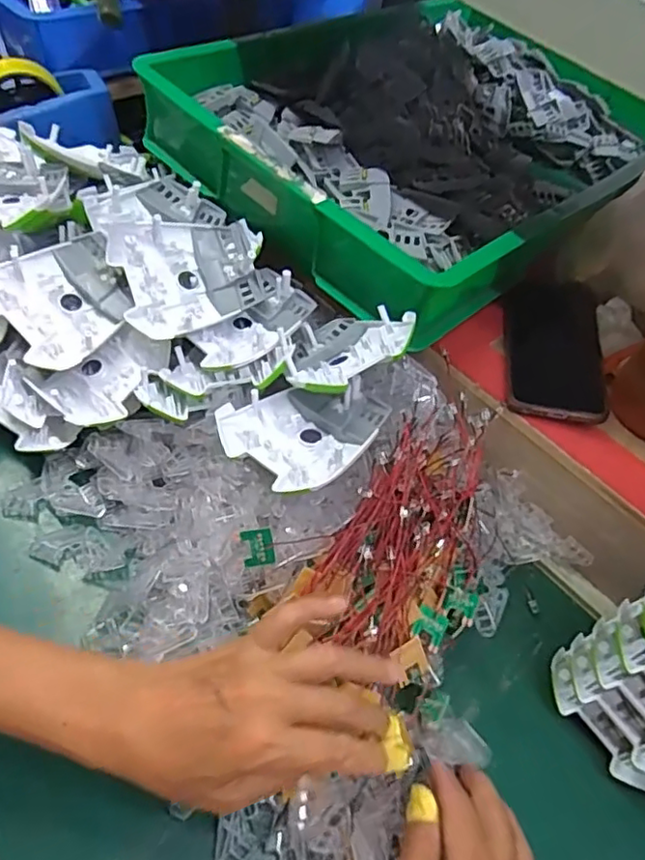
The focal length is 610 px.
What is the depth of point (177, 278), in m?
0.47
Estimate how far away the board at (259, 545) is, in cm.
39.6
